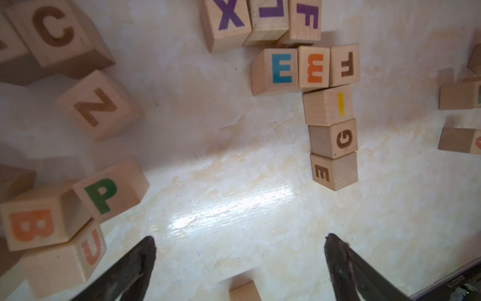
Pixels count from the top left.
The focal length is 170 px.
(1) Turn the image a quarter turn counterclockwise. Which of the cube at x=111, y=191 or the orange-lettered block at x=59, y=267 would then be further right?
Solution: the orange-lettered block
(2) Viewed upside down, would the cube at x=111, y=191 look lower in the photo than the orange-lettered block at x=59, y=267?
Solution: yes
